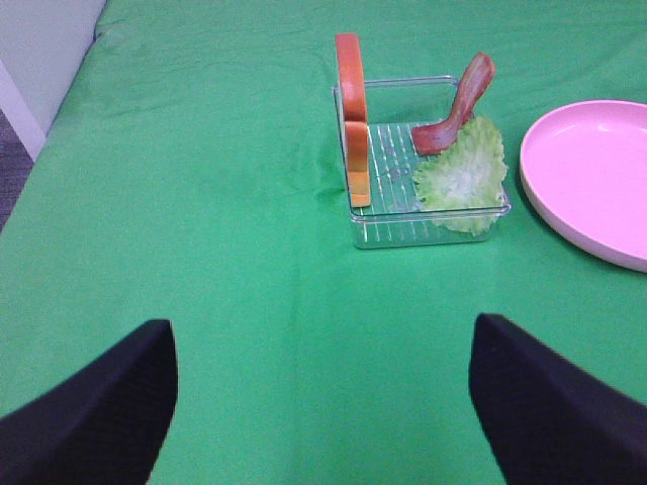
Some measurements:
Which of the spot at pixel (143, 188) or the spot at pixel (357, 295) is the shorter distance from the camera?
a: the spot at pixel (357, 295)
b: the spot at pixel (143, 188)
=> a
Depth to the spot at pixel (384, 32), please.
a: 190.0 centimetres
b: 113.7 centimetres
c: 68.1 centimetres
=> c
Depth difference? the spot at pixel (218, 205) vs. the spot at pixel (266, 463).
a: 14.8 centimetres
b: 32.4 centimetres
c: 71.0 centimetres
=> a
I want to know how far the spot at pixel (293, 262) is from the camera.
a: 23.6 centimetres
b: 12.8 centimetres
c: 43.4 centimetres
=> c
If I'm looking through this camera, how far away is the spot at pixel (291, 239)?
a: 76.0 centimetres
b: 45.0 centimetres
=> b
